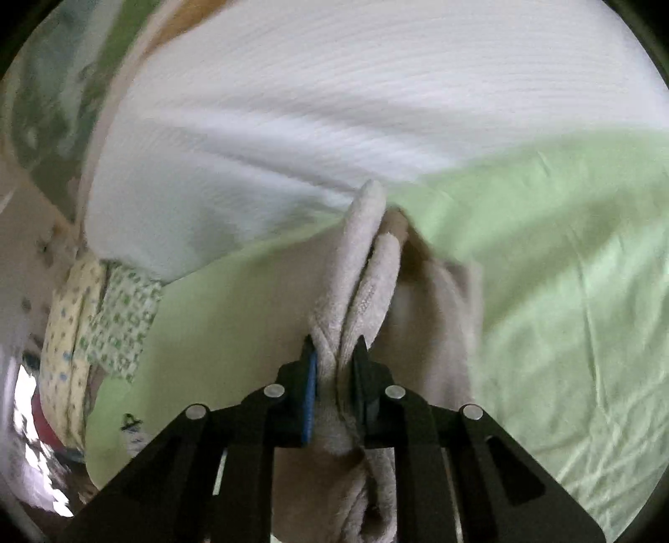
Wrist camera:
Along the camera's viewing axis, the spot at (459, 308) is 19 cm out.
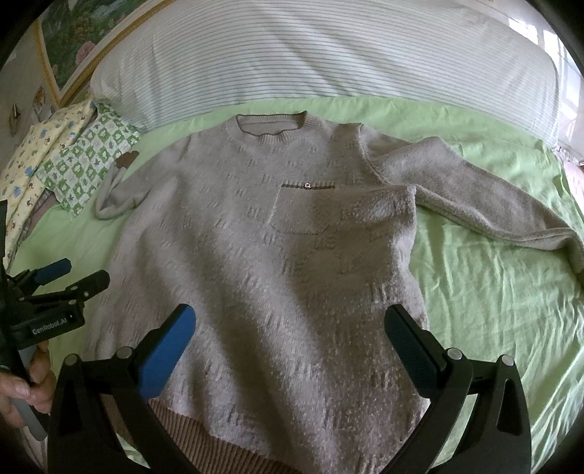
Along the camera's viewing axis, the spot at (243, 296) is 20 cm out.
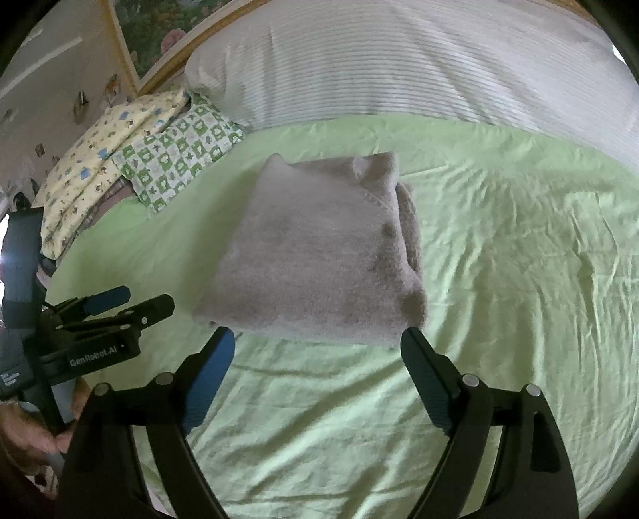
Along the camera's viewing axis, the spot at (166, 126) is 50 cm out.
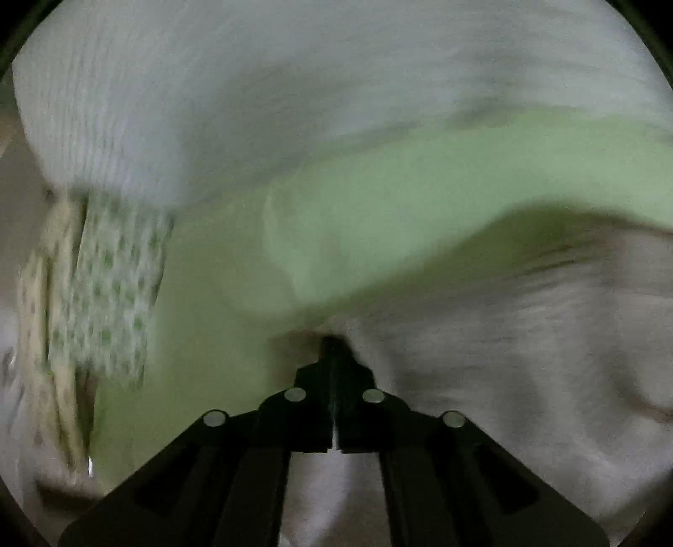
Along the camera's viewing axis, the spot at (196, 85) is 9 cm out.
